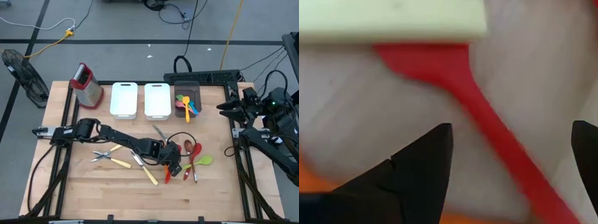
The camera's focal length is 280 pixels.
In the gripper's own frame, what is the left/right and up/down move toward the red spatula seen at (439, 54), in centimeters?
2.8cm left; 2.9cm up
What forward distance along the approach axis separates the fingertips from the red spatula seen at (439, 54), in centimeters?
0.9cm
